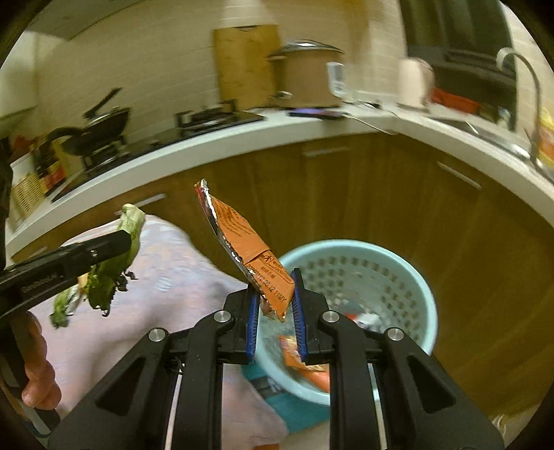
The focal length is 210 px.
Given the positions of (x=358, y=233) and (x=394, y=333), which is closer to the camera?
(x=394, y=333)

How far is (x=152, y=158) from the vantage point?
40.1cm

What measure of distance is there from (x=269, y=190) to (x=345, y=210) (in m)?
0.283

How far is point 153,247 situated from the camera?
32.0cm

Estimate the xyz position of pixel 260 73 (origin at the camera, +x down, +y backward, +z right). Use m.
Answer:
(-0.694, -0.792, -0.070)

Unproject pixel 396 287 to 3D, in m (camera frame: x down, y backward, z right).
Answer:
(0.105, -0.314, 0.206)

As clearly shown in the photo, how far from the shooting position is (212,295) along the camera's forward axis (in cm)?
25.7

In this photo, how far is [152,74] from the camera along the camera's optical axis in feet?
2.172

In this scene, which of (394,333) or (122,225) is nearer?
(394,333)

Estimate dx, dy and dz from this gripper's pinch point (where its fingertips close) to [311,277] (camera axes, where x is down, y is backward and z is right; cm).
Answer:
(5.9, -25.6, 6.4)

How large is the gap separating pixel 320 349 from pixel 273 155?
0.486m

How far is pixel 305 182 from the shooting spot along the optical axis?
57.7 centimetres

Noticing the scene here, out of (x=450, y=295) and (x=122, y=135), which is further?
(x=122, y=135)

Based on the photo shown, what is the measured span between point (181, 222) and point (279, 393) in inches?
18.77

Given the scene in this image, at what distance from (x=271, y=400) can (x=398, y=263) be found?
0.381 meters

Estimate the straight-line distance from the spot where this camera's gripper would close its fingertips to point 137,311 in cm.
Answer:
22.2

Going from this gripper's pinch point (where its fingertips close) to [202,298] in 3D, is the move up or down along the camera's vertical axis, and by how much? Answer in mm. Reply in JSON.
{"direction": "down", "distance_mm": 52}

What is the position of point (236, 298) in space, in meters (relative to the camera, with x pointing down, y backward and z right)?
(0.033, -0.092, -0.018)

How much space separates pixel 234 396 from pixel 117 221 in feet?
1.456

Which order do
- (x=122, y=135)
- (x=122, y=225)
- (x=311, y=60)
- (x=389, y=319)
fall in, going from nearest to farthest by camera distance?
(x=122, y=225)
(x=389, y=319)
(x=311, y=60)
(x=122, y=135)

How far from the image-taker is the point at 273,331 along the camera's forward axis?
12.95 inches

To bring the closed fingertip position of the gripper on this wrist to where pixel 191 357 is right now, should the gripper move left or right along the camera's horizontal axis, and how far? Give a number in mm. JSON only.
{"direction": "left", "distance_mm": 28}

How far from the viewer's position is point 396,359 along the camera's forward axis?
0.167 ft

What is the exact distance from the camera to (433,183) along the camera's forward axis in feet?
1.557

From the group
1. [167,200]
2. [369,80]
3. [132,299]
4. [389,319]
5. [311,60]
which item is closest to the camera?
[132,299]

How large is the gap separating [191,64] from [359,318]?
111.4 centimetres

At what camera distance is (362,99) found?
93.7 cm
